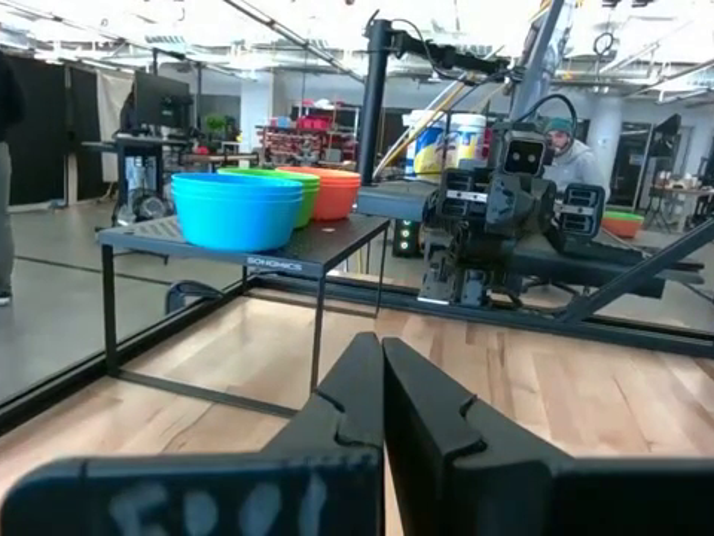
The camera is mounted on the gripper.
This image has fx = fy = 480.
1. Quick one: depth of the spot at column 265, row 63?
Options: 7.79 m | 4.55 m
4.55 m
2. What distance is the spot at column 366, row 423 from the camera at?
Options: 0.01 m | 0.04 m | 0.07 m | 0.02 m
0.07 m
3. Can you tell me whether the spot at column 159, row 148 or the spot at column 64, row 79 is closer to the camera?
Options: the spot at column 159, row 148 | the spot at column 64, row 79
the spot at column 159, row 148
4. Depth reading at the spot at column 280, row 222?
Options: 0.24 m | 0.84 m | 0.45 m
0.45 m
